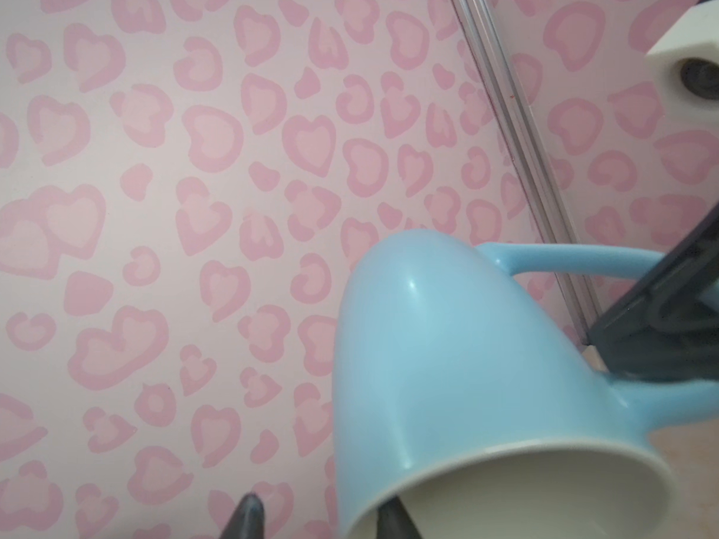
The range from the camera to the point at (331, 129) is 51.3 centimeters.
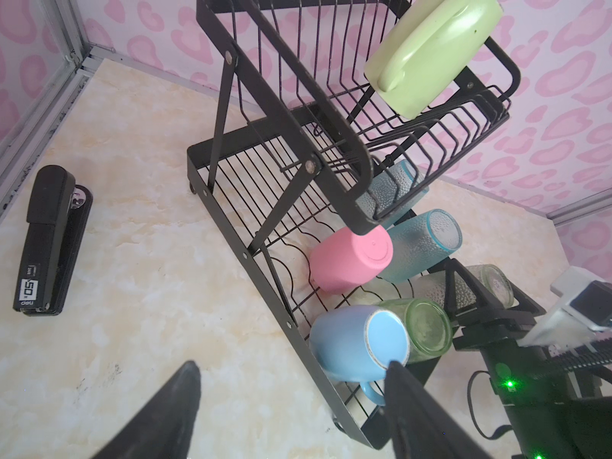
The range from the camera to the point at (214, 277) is 34.9 centimeters.
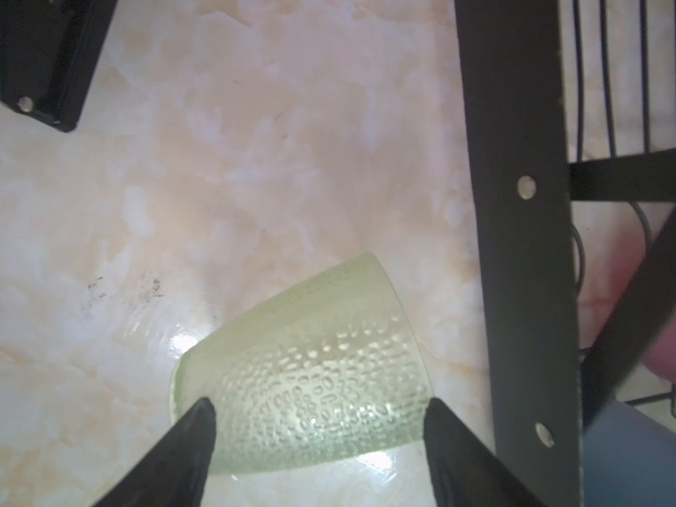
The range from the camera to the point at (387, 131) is 15.8 centimeters.
